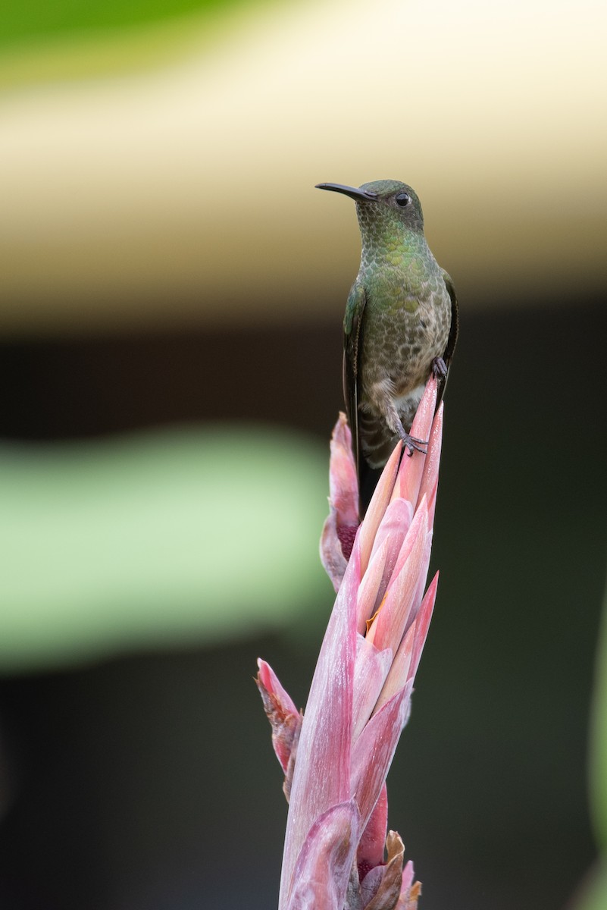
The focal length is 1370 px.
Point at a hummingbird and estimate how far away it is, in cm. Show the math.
Pixel: (392, 324)
Edge pixels: (363, 513), (398, 183)
Apparent size = sqrt((398 - 363)^2 + (513 - 183)^2) = 332 px
True size ≈ 8.8 cm
Depth = focal length * true size / apparent size = 1370 * 8.8 / 332 = 36.3 cm
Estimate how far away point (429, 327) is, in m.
0.358
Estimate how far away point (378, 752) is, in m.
0.257
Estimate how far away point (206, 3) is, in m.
0.326
